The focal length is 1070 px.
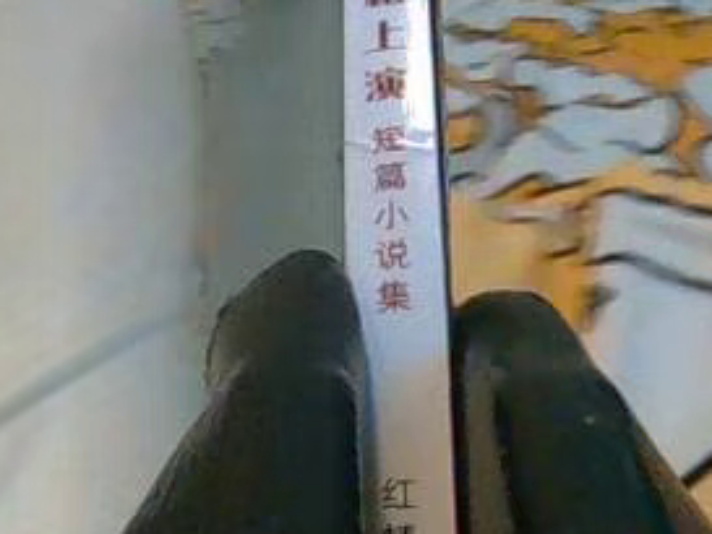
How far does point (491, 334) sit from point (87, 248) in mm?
567

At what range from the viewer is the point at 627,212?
0.51m

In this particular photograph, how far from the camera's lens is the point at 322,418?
0.07m

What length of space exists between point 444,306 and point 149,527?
3.6cm

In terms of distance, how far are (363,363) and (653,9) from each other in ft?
3.52

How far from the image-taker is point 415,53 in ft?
0.34

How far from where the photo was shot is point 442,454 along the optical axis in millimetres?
90

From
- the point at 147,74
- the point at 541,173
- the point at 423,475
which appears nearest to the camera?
the point at 423,475

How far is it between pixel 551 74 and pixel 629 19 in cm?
20.6

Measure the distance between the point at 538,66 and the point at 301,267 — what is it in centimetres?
84.1

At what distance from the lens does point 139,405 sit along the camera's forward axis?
50.9cm

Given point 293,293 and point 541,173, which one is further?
point 541,173

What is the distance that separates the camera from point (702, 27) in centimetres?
103.0

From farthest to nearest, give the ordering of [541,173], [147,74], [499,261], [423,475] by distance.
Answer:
[147,74] → [541,173] → [499,261] → [423,475]

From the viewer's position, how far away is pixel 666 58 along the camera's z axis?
939 millimetres

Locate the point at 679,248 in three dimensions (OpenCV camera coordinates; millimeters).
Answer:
(147, -8, 491)

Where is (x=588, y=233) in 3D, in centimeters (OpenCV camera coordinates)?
(10.9, -1.6, 50.8)

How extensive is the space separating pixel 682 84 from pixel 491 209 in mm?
411

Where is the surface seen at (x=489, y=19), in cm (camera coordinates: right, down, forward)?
(12.6, -23.5, 100.9)

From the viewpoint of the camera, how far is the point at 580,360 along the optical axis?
0.08 m

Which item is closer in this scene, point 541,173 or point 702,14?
point 541,173

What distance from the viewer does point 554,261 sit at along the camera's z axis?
50.4 cm
